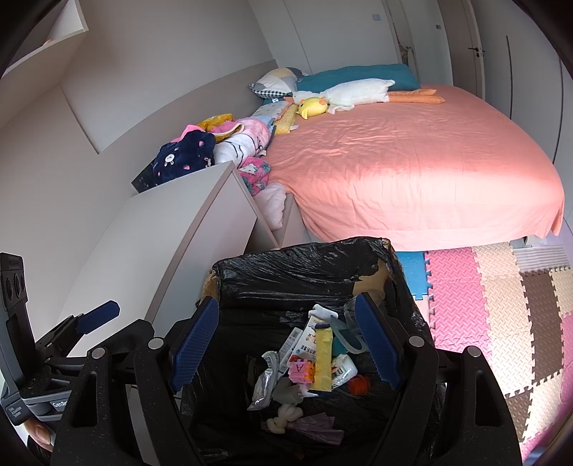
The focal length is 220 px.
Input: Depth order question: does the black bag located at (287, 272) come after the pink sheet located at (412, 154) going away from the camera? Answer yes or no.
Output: no
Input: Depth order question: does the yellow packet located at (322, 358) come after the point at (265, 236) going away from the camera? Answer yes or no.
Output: no
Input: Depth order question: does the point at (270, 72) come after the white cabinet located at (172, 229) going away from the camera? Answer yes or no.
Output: yes
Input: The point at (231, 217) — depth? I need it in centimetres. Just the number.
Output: 48.1
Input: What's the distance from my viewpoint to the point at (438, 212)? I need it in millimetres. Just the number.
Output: 735
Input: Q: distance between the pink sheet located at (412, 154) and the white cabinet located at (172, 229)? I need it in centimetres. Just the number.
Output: 88.9
